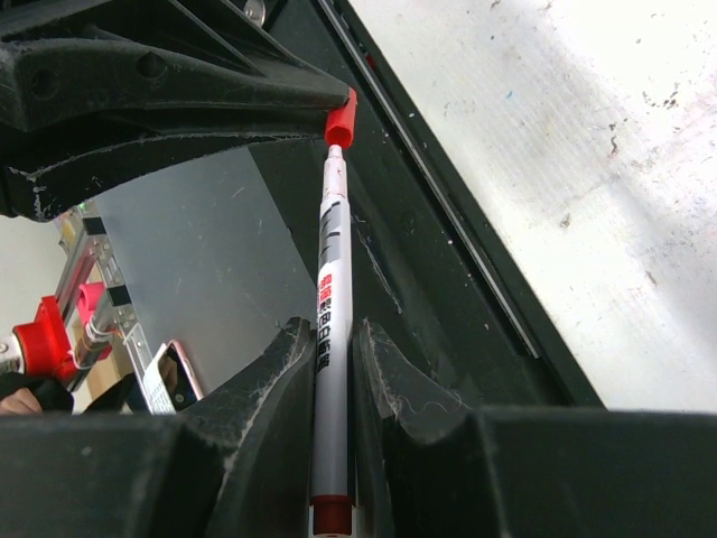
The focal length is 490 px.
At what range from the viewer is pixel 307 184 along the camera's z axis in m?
0.394

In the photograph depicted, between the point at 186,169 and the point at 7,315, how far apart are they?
2.027 m

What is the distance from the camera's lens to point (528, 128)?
0.268 metres

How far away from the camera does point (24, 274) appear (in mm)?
2148

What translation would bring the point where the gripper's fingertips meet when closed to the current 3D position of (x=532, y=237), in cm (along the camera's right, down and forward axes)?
(10.5, -3.6, 12.7)

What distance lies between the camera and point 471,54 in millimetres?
285

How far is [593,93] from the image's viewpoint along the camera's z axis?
0.800ft

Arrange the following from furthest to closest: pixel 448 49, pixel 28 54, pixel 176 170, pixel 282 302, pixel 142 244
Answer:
pixel 142 244 > pixel 176 170 > pixel 282 302 > pixel 448 49 > pixel 28 54

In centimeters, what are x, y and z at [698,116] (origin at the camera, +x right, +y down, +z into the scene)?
(15.0, -6.8, 21.7)

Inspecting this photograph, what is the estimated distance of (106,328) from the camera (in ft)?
2.440

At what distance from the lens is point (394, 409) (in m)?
0.077

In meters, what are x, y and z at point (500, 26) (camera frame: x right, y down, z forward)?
(0.079, -0.135, 0.270)

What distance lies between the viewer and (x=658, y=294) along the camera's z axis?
0.238 m

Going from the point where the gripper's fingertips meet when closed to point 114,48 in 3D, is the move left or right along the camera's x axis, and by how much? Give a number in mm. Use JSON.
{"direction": "left", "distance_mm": 63}

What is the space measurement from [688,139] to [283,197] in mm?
290

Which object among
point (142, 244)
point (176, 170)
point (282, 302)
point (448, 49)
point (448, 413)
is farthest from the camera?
point (142, 244)

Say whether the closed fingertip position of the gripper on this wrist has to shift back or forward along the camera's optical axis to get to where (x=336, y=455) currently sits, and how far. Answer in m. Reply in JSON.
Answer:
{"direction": "back", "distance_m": 0.047}

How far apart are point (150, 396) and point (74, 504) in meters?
0.728

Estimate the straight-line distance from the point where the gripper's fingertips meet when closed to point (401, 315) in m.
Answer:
0.204

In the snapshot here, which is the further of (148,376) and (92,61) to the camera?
(148,376)

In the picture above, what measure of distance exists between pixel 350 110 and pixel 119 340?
0.698 metres

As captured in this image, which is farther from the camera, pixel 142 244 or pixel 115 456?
pixel 142 244

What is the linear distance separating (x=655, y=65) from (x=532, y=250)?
0.105 m

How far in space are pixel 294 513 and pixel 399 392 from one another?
26 millimetres

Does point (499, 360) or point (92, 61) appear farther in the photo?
point (499, 360)

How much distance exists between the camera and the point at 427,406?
0.262ft

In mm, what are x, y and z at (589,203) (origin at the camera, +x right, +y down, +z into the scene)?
(119, -34, 253)
